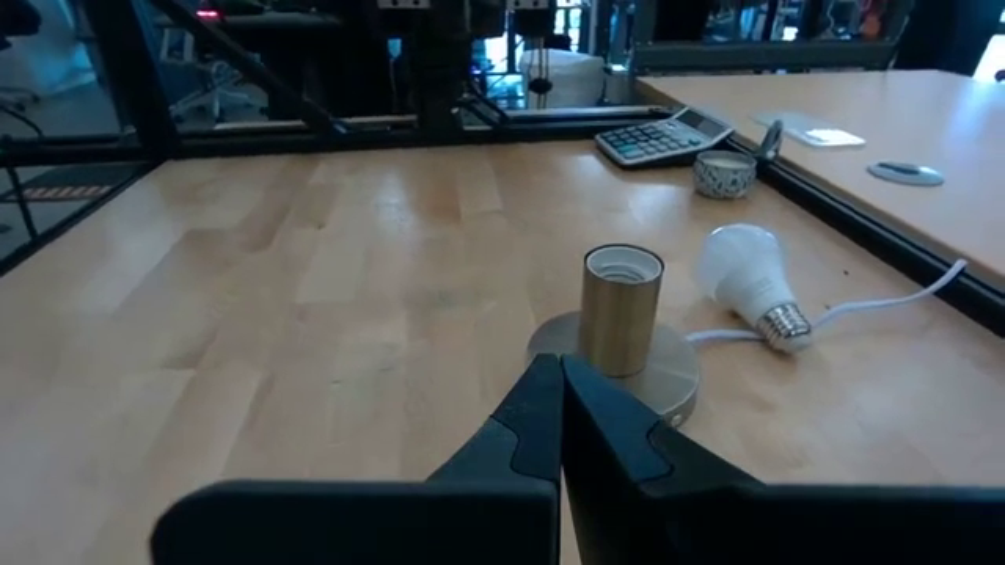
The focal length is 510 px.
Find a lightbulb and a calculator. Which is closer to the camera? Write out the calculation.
Lightbulb: pixel (741, 264), depth ≈ 33.4 cm
Calculator: pixel (657, 143), depth ≈ 62.7 cm
Depths: 33.4 < 62.7
Closer: lightbulb
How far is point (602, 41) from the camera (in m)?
2.750
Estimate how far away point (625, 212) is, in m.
0.510
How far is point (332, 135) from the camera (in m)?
0.685
